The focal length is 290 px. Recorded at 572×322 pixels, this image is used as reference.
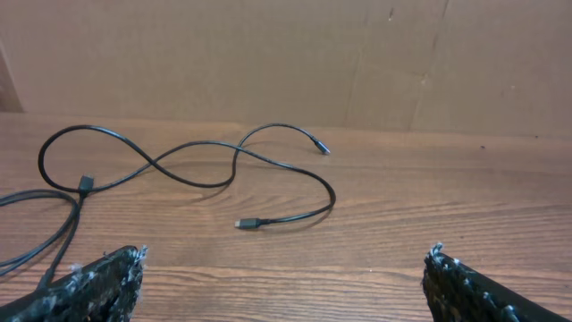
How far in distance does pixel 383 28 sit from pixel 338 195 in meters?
0.334

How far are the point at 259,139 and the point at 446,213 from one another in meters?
0.330

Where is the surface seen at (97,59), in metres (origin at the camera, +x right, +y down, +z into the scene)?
(-0.358, -0.193, 0.544)

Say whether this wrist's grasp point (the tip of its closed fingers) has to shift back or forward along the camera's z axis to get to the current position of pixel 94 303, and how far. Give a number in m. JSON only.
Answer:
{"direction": "back", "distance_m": 0.022}

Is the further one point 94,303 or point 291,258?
point 291,258

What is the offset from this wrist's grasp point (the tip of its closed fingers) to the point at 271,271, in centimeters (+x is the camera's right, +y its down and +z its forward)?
(-1.5, 7.8, 20.0)

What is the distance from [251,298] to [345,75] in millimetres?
452

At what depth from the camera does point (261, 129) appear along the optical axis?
59.1cm

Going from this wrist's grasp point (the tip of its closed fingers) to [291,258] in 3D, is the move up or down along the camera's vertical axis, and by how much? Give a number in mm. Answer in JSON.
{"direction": "down", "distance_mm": 70}

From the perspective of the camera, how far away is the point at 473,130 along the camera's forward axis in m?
0.645

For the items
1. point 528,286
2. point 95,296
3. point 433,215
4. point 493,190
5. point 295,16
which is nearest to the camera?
point 95,296

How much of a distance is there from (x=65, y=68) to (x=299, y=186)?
1.666 feet

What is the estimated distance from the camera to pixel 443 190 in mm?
445

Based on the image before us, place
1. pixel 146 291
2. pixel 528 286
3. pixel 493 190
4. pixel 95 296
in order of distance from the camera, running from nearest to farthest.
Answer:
1. pixel 95 296
2. pixel 146 291
3. pixel 528 286
4. pixel 493 190

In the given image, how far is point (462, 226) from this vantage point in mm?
373

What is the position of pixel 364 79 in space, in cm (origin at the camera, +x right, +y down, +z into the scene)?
(15.4, -16.4, 57.9)

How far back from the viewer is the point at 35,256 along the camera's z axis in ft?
0.954

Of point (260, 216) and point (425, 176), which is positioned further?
point (425, 176)

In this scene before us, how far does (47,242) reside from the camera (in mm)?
302

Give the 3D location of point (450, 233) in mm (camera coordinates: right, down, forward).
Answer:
(205, 90, 360)

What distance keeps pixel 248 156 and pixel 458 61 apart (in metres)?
0.452

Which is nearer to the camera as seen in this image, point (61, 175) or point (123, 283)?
point (123, 283)

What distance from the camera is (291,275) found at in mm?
292

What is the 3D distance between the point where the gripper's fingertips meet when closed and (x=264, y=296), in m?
0.199

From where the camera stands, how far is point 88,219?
1.116 ft

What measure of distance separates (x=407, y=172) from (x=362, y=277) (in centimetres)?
24.7

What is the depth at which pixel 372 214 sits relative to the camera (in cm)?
38.5
